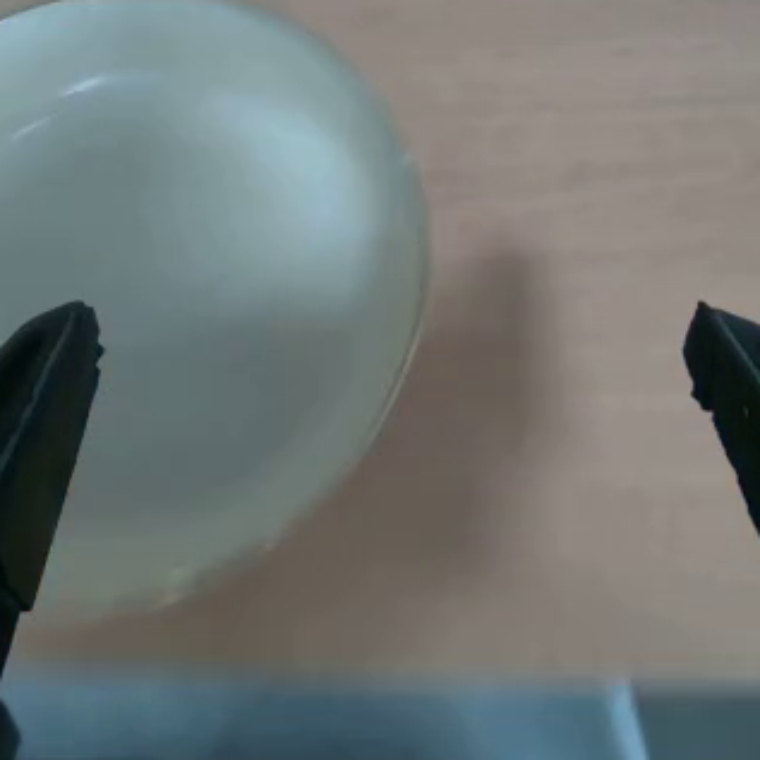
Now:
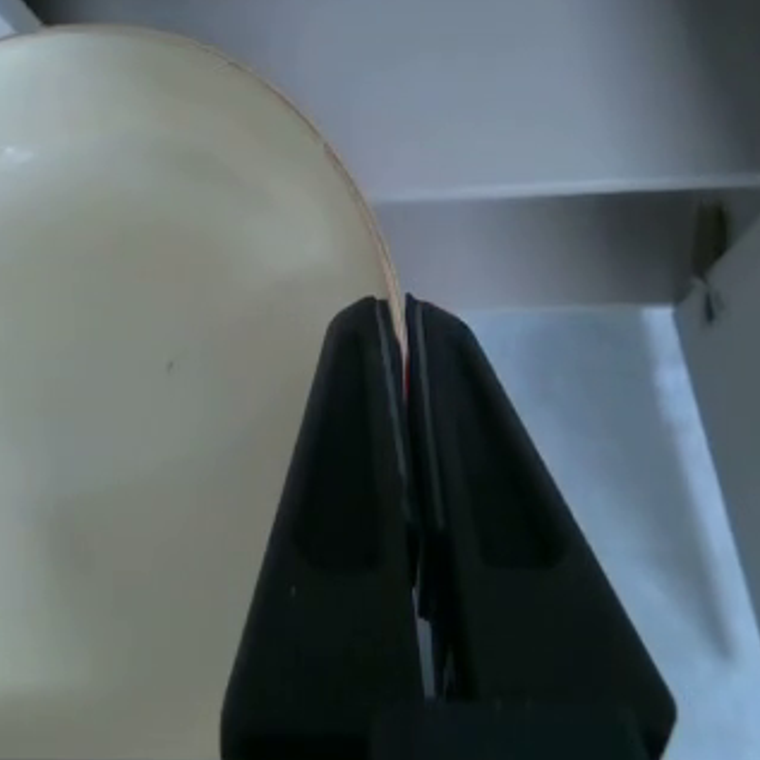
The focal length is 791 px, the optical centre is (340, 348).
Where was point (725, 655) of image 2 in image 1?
out of view
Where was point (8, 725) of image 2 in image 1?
out of view
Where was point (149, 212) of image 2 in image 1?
out of view
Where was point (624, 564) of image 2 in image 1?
out of view
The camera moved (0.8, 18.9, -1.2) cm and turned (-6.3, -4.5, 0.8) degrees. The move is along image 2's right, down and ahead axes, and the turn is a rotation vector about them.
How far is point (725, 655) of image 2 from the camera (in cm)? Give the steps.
Match in image 1: out of view, so can't triangulate
Estimated depth ≈ 78.7 cm
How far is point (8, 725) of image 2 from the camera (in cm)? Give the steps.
Match in image 1: out of view, so can't triangulate
Estimated depth ≈ 14.7 cm
